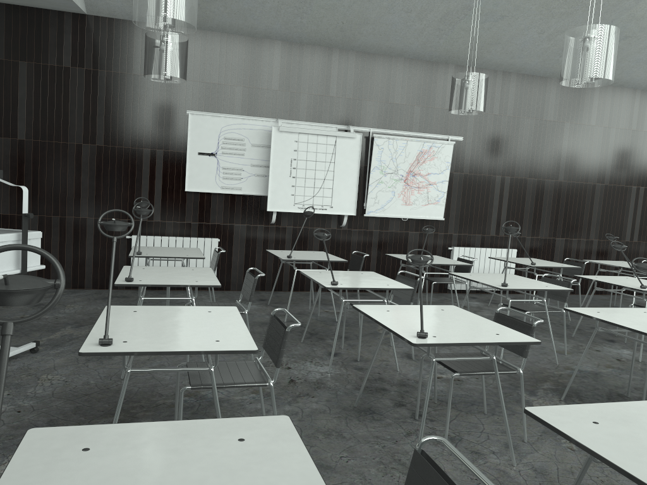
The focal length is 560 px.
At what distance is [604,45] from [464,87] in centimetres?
174

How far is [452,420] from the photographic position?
3.42 meters

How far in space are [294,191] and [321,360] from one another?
3.15m

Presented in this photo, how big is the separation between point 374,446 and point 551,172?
21.8 feet

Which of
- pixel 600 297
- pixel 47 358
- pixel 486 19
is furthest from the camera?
pixel 600 297

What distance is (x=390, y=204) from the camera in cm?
770

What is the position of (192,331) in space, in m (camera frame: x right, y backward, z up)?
(-0.60, -2.58, -0.41)

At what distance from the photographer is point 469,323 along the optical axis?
123 inches

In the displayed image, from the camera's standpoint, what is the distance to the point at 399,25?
6947 mm

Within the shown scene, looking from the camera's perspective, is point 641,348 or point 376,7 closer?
point 641,348

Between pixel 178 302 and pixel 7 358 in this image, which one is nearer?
pixel 7 358

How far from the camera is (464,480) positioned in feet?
8.86

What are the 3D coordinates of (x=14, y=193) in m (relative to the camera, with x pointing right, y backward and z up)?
(-3.59, -6.52, 0.57)

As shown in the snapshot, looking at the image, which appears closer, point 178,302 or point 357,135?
point 178,302

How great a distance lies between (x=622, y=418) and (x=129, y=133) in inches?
247

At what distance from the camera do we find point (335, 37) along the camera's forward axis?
23.6 feet

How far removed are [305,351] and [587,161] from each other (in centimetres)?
612

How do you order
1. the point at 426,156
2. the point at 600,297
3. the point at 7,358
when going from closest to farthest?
the point at 7,358 → the point at 426,156 → the point at 600,297

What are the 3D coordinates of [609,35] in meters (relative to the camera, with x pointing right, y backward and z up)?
(2.01, -3.93, 1.46)

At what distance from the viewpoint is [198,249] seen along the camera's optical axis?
6064 mm

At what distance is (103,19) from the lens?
262 inches

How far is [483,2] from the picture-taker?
21.4 ft

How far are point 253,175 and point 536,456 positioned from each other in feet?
16.7
